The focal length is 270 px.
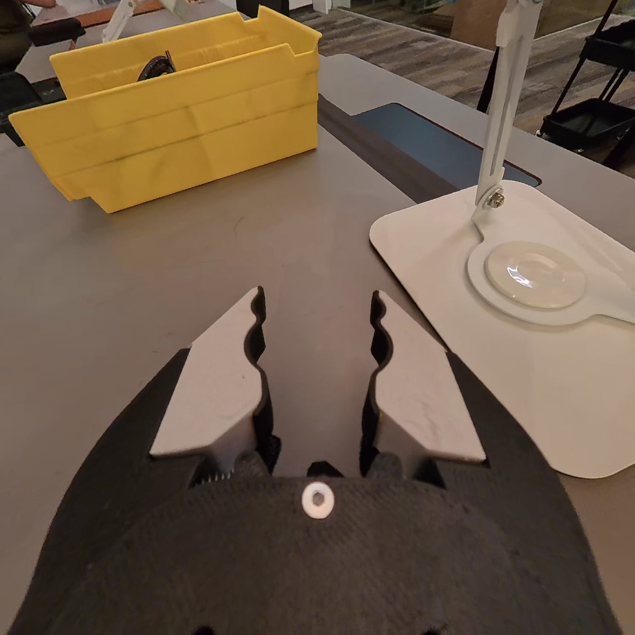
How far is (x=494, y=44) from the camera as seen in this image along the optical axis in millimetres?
2236

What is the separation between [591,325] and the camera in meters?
0.174

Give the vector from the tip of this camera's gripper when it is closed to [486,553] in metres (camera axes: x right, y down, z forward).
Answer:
(0.027, 0.053, -0.109)

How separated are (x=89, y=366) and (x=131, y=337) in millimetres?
34

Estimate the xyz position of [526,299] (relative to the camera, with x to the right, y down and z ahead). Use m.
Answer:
(0.141, -0.012, 0.180)

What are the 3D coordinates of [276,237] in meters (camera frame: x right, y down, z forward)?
(-0.040, -0.078, 0.260)

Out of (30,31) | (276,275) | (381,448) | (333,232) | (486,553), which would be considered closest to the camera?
(486,553)

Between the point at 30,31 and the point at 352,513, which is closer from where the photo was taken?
the point at 352,513

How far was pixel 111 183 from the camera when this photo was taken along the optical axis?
0.282 metres

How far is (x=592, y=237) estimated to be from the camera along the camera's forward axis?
213 millimetres

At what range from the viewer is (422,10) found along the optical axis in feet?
10.322

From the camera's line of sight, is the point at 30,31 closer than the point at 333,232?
No

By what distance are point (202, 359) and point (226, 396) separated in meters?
0.019

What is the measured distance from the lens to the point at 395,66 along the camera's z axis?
234.7cm

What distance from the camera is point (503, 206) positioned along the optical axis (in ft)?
0.796

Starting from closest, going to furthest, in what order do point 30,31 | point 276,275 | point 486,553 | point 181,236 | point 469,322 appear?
point 486,553
point 469,322
point 276,275
point 181,236
point 30,31

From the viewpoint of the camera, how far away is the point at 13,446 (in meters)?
0.174

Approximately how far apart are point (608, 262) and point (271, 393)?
26.5 centimetres

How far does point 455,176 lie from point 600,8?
4129 mm

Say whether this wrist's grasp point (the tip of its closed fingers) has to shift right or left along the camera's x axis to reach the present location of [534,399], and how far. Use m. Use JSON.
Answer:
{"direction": "right", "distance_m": 0.124}

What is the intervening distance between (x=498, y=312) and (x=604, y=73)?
9.991 feet

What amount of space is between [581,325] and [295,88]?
0.330 metres

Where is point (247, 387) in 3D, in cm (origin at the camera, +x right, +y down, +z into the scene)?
(-2.0, 2.0, 7.7)

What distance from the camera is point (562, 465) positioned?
0.443 ft

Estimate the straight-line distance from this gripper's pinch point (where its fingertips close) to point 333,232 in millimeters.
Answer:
124

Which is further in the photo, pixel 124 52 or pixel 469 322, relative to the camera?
pixel 124 52

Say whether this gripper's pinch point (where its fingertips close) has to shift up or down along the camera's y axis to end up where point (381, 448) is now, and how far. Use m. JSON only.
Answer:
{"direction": "down", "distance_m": 0.053}
